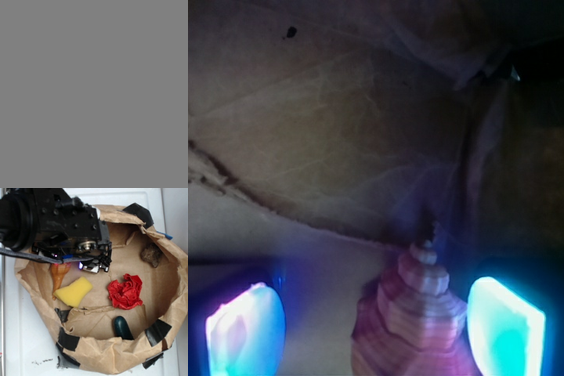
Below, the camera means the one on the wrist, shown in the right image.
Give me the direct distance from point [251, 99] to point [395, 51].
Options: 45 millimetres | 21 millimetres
45 millimetres
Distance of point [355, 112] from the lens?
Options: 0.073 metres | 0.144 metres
0.073 metres
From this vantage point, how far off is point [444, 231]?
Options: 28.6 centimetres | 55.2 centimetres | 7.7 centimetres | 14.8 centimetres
7.7 centimetres
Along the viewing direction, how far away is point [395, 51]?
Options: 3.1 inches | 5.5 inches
3.1 inches
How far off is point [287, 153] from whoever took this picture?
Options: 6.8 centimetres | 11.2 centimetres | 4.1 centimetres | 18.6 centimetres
6.8 centimetres
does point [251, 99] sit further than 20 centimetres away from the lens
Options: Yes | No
No
